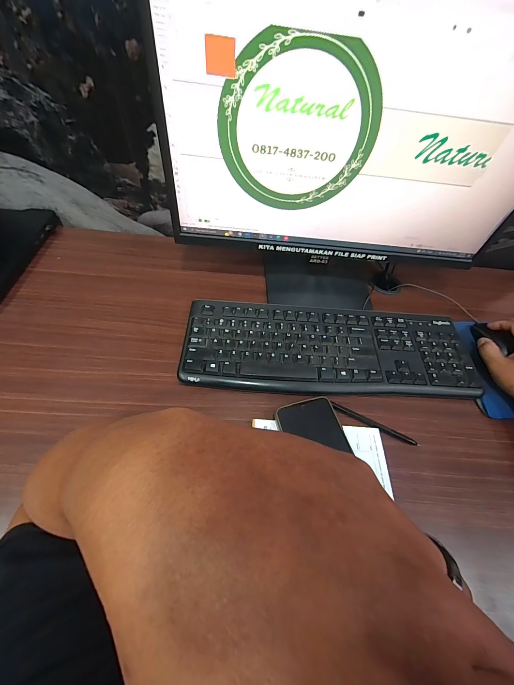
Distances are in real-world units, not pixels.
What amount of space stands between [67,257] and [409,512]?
666 mm

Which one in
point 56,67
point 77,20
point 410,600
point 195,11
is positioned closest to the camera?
point 410,600

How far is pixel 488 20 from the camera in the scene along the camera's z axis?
0.268 m

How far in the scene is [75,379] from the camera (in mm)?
374

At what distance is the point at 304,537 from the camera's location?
0.072m

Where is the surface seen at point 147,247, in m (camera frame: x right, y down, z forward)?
(-0.218, -0.190, 0.548)

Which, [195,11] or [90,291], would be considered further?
[90,291]

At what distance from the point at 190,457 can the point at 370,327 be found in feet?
1.366

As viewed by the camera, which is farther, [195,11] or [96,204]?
[96,204]

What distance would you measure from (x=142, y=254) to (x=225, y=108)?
1.008 ft

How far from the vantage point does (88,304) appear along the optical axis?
0.448m

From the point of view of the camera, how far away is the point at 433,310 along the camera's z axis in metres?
0.527

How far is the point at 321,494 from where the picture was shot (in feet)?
0.280

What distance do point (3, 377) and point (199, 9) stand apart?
0.467 meters

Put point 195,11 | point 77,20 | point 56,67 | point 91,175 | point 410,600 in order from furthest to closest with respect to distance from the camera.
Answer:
point 91,175 → point 56,67 → point 77,20 → point 195,11 → point 410,600

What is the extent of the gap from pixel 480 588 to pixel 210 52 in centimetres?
61.1

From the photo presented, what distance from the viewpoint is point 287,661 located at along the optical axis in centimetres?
5.7

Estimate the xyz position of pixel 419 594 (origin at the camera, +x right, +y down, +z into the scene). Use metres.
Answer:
(0.039, 0.061, 0.067)

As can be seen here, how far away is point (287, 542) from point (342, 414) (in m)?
0.332

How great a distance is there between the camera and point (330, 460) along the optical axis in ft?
0.334

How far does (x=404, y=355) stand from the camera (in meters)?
0.421

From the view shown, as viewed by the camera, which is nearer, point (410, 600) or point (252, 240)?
point (410, 600)

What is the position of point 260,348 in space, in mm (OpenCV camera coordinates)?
(5, 9, 405)
